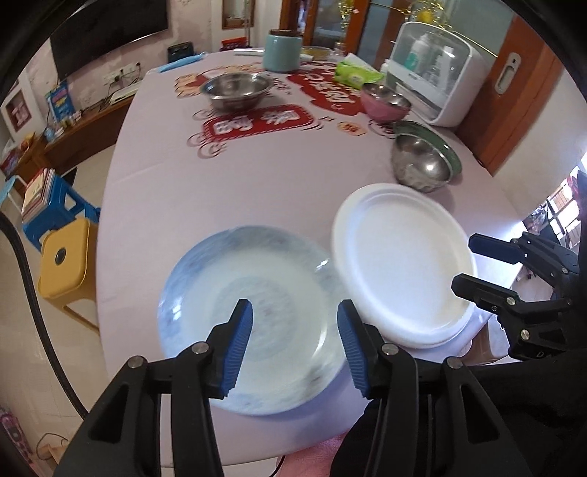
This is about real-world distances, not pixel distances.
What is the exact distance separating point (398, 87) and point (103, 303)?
828 mm

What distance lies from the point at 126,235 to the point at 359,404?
0.34 meters

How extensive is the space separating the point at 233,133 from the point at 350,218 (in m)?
0.25

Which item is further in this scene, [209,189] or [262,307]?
[209,189]

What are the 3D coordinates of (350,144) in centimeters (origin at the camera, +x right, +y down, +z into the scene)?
(10.4, -18.8, 36.5)

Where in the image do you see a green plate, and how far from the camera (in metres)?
(445, 148), 0.401 metres

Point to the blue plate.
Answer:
(206, 271)

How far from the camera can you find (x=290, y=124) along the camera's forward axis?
37.3cm

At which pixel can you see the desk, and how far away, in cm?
[256,176], 30.3 cm

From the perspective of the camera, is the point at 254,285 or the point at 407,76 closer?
the point at 254,285

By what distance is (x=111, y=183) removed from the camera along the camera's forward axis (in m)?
0.28

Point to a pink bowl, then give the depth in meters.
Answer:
[385, 104], 0.360 meters

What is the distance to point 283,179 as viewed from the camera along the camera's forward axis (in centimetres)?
30.4

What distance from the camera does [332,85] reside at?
499mm

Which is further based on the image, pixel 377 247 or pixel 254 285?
pixel 377 247

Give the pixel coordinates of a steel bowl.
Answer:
[418, 165]

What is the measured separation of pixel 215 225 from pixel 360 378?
23.5 cm

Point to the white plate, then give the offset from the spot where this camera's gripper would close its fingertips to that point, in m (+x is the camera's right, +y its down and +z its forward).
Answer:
(399,257), offset (0.136, -0.025, 0.133)

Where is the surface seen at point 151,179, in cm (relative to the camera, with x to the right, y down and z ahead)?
(-21.4, -10.5, 28.4)

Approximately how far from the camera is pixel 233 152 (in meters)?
0.32

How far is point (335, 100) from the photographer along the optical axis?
0.45 meters

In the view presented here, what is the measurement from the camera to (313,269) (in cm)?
23.7

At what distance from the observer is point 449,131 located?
49.5 cm
